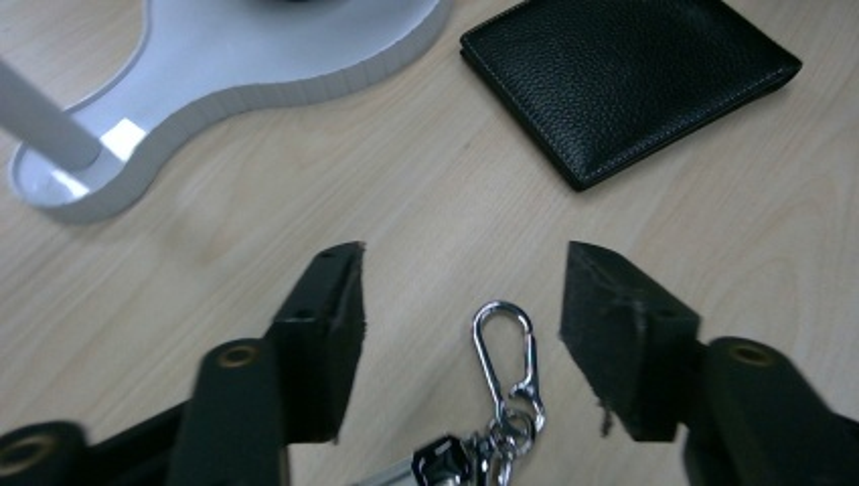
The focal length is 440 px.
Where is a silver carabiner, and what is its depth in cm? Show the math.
Pixel: (513, 426)
Opposite edges: (497, 303), (525, 452)
Apparent size = √((525 − 497)² + (452 − 303)²) = 152 px
Actual size ≈ 5.0 cm
Depth = focal length × actual size ÷ apparent size = 440 × 5.0 ÷ 152 = 14.5 cm
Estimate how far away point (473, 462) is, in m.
0.133
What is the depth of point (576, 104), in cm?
18.7
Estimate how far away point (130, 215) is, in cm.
19.1
